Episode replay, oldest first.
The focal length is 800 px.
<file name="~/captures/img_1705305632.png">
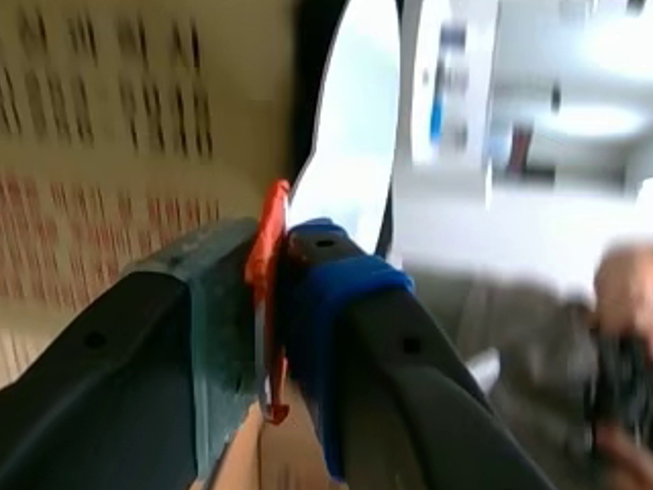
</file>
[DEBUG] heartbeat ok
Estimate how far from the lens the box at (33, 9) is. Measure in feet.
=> around 0.5 feet
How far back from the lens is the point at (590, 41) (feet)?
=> around 8.5 feet
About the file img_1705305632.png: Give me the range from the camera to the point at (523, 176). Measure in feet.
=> around 8.7 feet
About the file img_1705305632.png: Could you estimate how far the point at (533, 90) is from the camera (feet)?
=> around 8.7 feet
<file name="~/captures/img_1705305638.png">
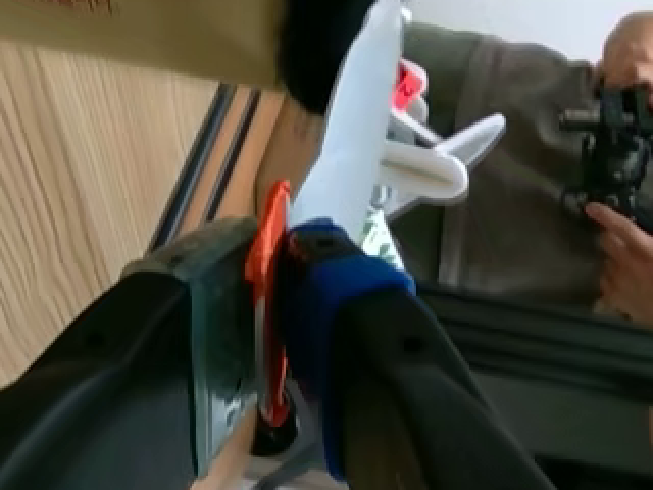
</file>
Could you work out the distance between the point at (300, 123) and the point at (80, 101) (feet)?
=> around 1.1 feet
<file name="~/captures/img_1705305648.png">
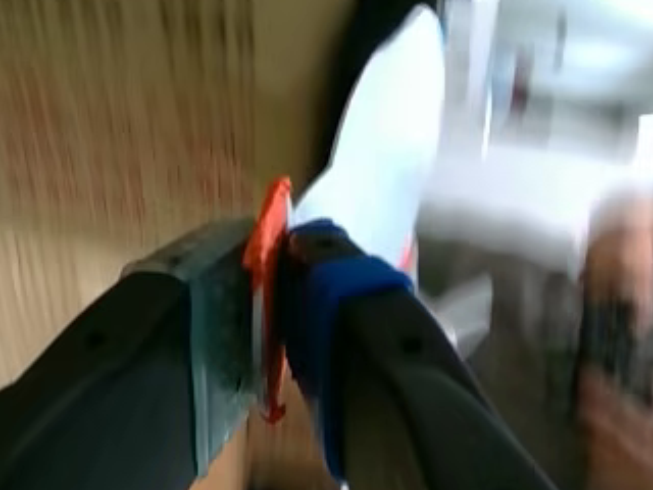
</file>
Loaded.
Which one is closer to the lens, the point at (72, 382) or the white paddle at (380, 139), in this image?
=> the point at (72, 382)
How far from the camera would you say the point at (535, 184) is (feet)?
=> around 8.4 feet
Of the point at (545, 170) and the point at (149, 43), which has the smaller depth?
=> the point at (149, 43)
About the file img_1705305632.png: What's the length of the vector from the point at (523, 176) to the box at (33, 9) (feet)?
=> around 8.6 feet
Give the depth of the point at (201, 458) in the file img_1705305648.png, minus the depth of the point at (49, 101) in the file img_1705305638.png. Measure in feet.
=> -0.5 feet
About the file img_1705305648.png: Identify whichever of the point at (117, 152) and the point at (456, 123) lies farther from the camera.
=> the point at (456, 123)
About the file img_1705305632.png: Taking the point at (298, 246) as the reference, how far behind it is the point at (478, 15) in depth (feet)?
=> around 8.0 feet
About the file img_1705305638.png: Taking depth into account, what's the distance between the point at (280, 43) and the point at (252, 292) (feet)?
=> around 0.2 feet
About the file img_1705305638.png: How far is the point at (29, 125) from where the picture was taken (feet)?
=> around 0.8 feet
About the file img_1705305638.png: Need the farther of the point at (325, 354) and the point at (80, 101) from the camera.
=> the point at (80, 101)
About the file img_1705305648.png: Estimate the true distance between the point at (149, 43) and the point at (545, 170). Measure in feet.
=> around 8.3 feet
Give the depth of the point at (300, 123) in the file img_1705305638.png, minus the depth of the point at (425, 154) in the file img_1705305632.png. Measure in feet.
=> -5.9 feet
